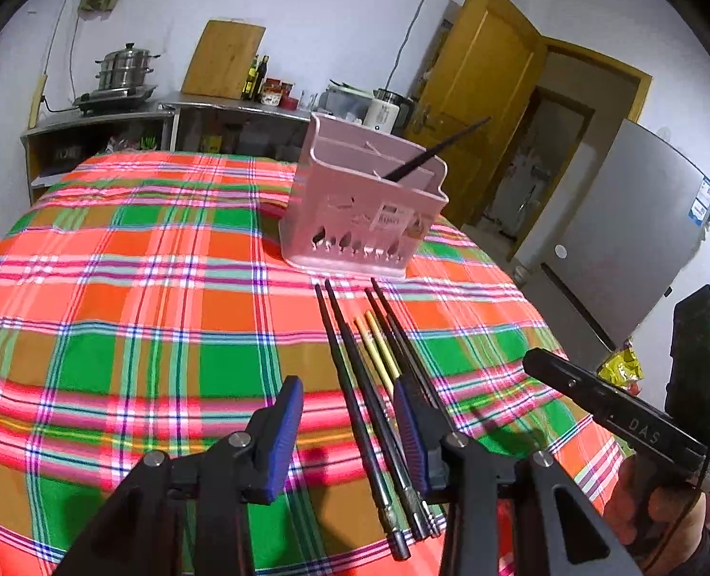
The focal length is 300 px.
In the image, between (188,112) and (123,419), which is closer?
(123,419)

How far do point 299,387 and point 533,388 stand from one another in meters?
0.28

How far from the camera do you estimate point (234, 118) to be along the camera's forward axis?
1223 mm

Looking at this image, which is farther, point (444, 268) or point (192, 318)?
point (444, 268)

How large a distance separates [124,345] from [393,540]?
0.698ft

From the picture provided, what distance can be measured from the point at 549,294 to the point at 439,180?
98.6 centimetres

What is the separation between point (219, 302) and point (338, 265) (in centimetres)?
13.1

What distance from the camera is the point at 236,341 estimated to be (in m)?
0.20

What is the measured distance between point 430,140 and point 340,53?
0.72 m

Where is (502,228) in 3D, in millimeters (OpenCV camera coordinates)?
(2008, -838, 3610)

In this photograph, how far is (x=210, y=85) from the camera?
1.08 metres

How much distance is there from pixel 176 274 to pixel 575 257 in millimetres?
1224

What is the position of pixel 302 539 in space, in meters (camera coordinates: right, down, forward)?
(-0.027, 0.132, 0.111)

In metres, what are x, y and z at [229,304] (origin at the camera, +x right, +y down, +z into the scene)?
(-0.099, 0.012, 0.219)

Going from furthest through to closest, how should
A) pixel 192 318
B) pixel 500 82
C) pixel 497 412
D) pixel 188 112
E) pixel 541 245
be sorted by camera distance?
pixel 541 245
pixel 500 82
pixel 188 112
pixel 497 412
pixel 192 318

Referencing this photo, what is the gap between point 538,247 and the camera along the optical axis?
8.427 feet

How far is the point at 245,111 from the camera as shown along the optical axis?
0.95 m

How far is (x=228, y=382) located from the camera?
171 mm

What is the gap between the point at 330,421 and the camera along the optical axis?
177mm

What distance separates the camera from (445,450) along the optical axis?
70 mm

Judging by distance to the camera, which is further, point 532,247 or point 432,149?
point 532,247

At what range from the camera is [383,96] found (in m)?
1.17

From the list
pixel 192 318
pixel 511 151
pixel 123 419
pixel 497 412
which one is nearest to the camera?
pixel 123 419
